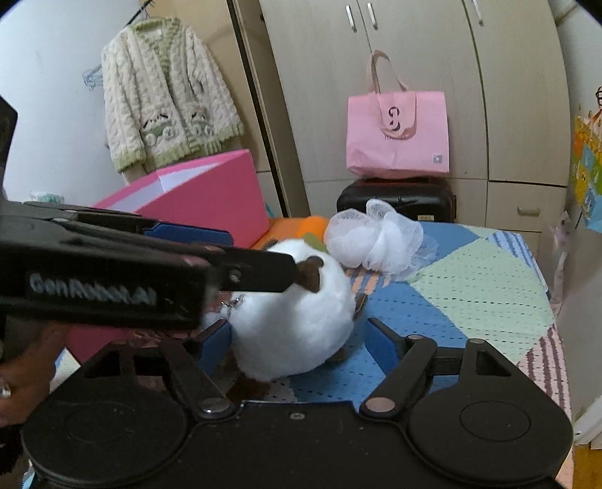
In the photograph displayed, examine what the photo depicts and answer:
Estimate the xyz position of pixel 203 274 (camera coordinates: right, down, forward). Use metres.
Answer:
(-0.025, 0.004, 0.073)

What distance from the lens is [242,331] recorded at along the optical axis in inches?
5.67

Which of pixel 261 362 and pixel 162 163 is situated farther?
pixel 162 163

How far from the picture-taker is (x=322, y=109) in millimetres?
882

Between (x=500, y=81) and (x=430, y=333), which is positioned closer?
(x=430, y=333)

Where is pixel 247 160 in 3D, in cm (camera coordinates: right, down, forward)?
(-5.8, -12.1, 31.9)

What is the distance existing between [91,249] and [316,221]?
24.2cm

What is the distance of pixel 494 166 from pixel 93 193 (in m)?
1.824

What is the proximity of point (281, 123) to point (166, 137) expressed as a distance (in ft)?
1.754

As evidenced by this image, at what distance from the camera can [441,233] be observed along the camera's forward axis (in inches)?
11.10

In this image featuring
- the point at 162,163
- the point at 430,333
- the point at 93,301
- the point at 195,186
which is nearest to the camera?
the point at 93,301

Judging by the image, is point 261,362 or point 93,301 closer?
point 93,301

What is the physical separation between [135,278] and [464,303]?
8.41 inches

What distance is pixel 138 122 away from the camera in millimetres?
791

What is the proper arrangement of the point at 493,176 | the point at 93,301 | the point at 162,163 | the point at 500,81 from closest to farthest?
1. the point at 93,301
2. the point at 500,81
3. the point at 493,176
4. the point at 162,163

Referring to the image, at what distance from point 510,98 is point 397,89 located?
39.0 cm

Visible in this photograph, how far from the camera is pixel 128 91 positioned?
2.380 ft

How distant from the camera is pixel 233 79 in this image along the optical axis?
103.6 centimetres

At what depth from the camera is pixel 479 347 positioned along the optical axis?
0.254 ft

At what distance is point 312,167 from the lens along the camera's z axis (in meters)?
1.029

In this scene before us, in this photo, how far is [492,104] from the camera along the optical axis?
2.031 ft

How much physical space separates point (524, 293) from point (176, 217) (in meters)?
0.310

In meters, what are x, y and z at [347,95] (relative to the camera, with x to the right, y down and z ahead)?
(0.175, -0.561, 0.817)
